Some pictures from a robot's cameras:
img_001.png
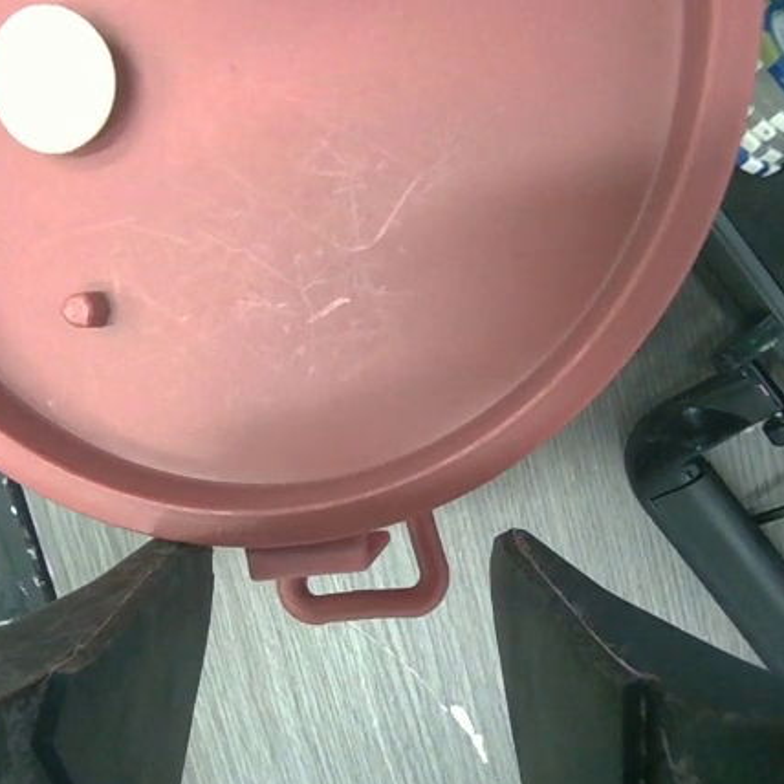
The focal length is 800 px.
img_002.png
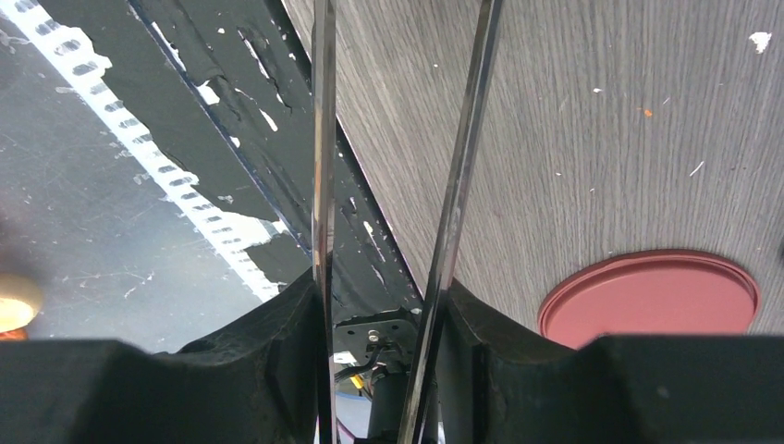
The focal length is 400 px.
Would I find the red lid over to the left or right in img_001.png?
Left

